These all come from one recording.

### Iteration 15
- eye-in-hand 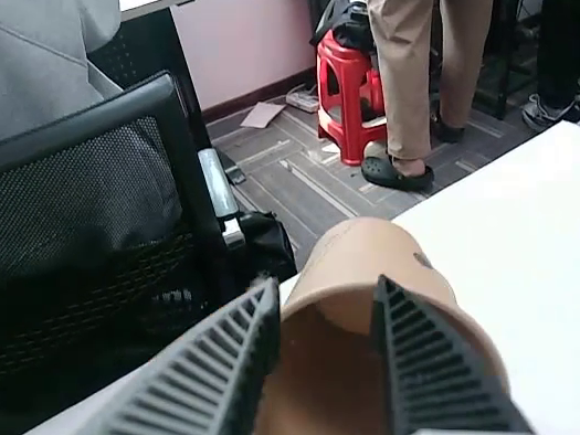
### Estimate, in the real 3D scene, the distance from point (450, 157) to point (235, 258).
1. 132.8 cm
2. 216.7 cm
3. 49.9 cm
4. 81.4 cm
1

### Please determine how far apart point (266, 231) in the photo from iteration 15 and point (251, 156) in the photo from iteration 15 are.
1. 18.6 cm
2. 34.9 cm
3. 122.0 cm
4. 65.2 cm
3


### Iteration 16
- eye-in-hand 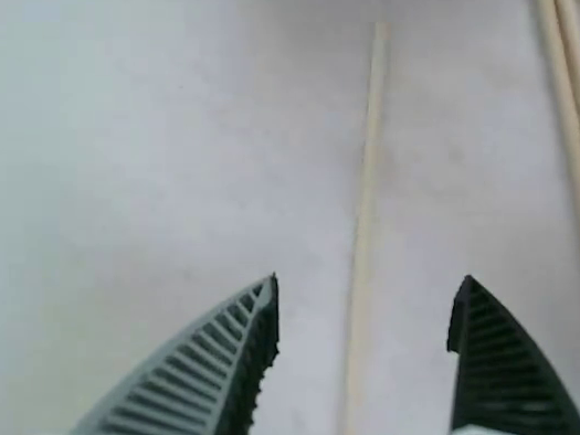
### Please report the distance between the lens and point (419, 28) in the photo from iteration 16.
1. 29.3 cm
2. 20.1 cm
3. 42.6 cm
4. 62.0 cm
2

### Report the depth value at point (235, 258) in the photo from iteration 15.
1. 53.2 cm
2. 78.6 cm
2

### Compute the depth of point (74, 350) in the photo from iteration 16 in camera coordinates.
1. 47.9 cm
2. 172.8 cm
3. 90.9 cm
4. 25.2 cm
4

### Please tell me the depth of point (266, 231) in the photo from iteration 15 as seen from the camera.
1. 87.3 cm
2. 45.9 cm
1

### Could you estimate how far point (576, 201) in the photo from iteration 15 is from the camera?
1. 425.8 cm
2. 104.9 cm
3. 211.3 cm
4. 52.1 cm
4

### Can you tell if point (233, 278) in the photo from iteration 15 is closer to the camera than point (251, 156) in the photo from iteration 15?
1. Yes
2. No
1

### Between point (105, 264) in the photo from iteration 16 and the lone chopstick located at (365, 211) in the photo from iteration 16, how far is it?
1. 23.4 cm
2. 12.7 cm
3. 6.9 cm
2

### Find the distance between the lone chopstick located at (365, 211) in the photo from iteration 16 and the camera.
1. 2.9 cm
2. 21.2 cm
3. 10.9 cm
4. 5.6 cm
2

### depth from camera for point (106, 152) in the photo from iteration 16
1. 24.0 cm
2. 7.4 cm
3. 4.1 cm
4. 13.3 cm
1

